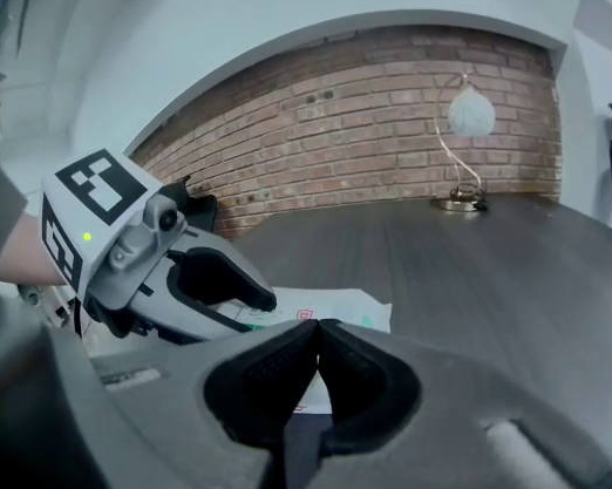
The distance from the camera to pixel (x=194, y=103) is 73 centimeters.
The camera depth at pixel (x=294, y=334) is 9 centimeters.
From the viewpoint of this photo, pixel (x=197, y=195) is 99 centimeters away.
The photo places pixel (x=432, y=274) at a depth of 24 centimeters.
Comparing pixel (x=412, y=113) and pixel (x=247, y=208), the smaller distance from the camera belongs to pixel (x=412, y=113).
